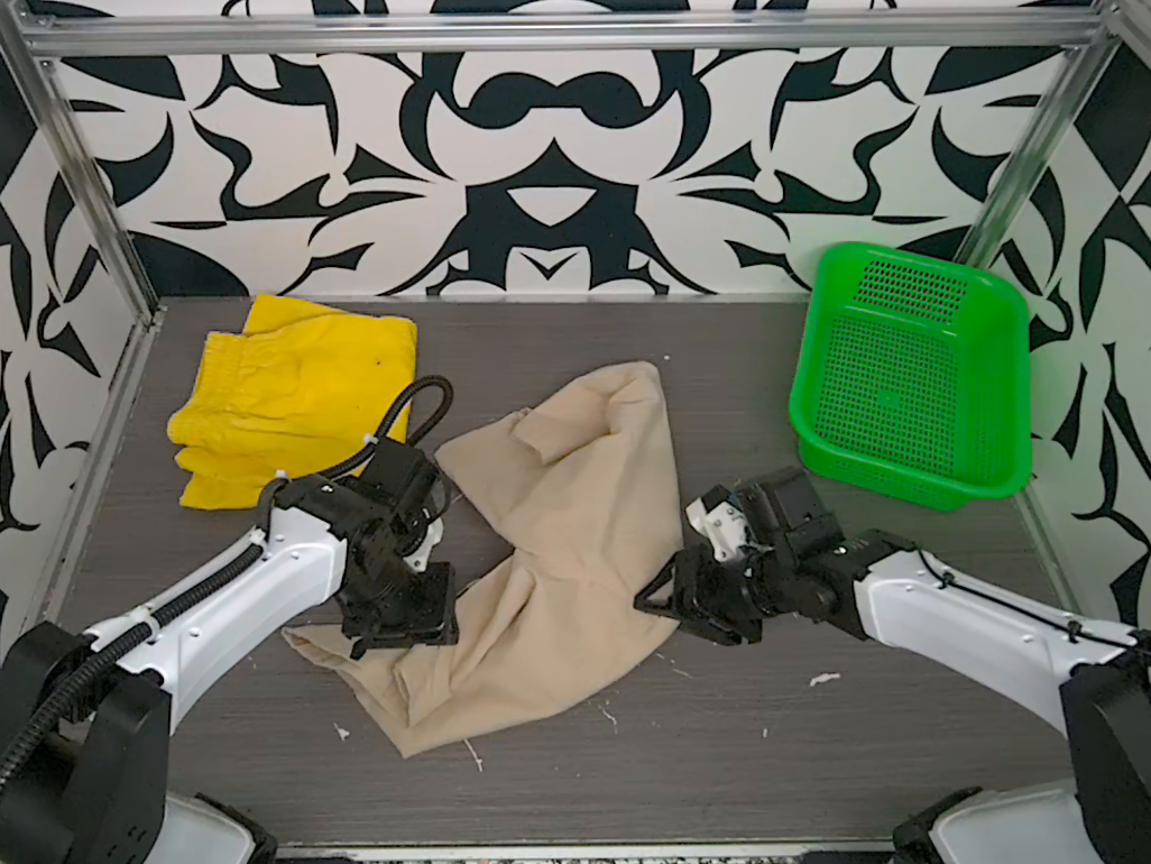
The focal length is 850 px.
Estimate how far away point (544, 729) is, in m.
0.83
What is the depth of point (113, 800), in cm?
42.9
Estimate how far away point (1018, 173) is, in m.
1.11
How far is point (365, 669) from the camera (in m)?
0.82
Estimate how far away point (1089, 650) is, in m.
0.49
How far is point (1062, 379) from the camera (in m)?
1.03
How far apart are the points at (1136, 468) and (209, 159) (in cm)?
114.8
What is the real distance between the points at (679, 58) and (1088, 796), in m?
0.82
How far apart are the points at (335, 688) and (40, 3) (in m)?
0.82
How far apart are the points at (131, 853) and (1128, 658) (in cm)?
56.4
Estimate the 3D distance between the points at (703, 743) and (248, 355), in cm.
71.7
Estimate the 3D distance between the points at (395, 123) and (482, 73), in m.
0.13
